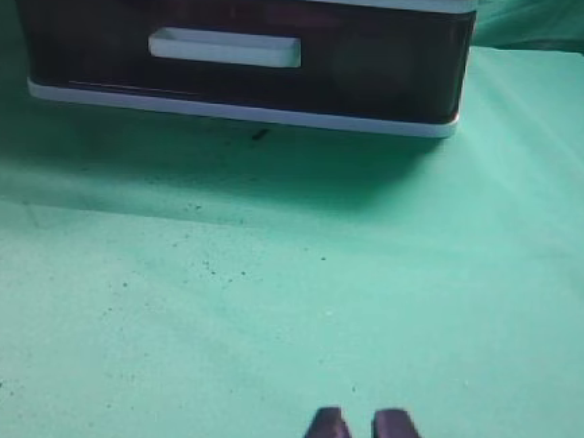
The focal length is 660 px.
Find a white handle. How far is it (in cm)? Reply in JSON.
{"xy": [169, 42], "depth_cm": 45.1}
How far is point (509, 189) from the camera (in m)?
0.450
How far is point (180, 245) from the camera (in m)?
0.383
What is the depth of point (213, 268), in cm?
36.9
